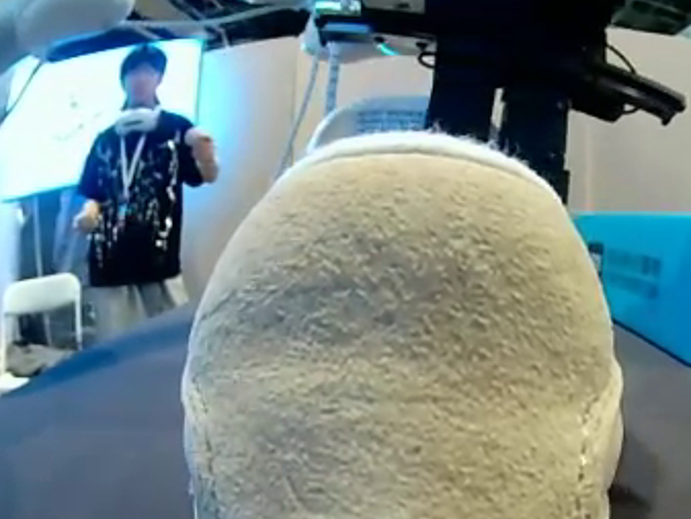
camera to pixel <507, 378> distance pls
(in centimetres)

5.6

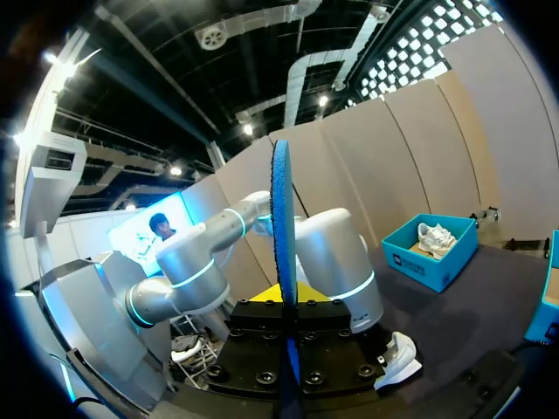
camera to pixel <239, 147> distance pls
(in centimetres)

634.6

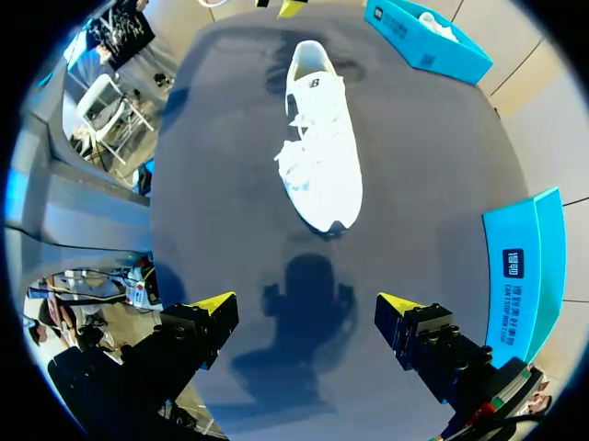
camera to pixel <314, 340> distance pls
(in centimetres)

25.6

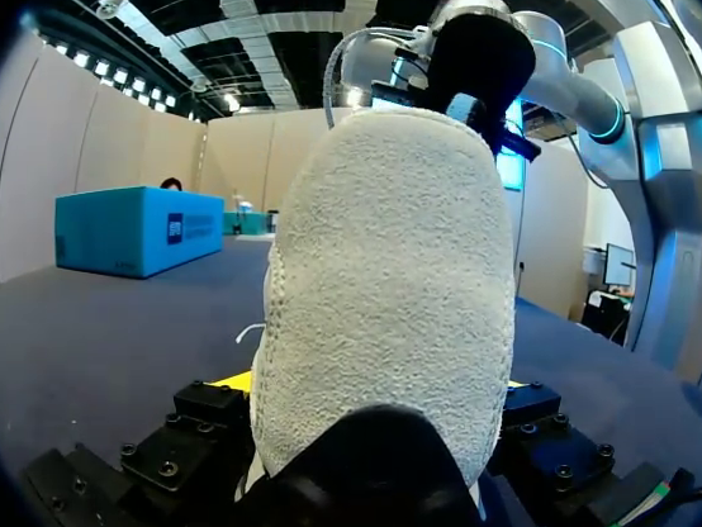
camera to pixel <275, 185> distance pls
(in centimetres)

230.2

